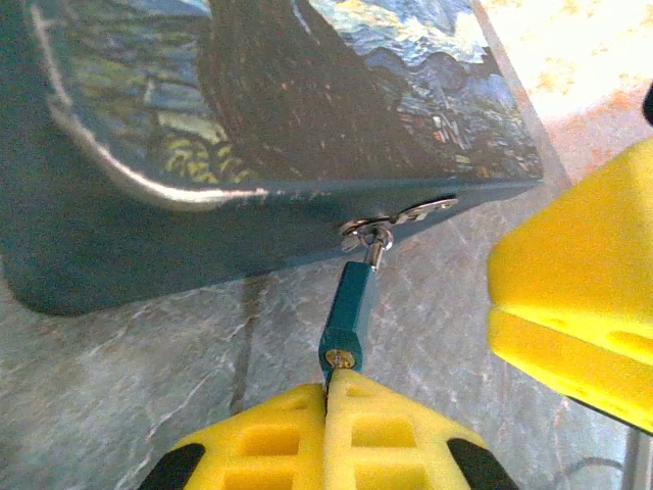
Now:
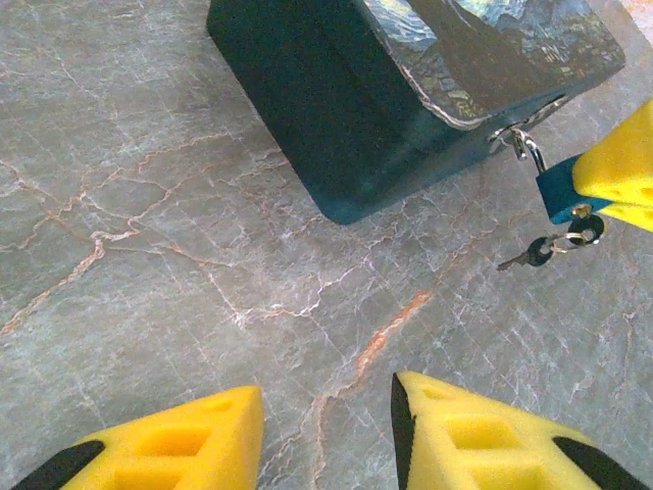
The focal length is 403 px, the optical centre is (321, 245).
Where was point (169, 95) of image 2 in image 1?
out of view
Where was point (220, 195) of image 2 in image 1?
out of view
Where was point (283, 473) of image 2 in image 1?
out of view
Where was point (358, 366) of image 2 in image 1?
out of view
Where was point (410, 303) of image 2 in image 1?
hidden
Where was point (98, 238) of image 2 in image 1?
out of view
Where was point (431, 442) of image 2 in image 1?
on the gripper
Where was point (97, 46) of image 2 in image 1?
out of view
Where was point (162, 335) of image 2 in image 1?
out of view
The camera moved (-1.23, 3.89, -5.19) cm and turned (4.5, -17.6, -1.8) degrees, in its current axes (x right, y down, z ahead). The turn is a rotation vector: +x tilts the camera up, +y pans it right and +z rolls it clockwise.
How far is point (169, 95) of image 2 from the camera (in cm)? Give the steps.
Match in image 1: out of view, so can't triangulate
Depth ≈ 16.6 cm
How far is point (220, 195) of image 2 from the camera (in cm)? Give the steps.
Match in image 1: out of view, so can't triangulate
Depth ≈ 15.8 cm
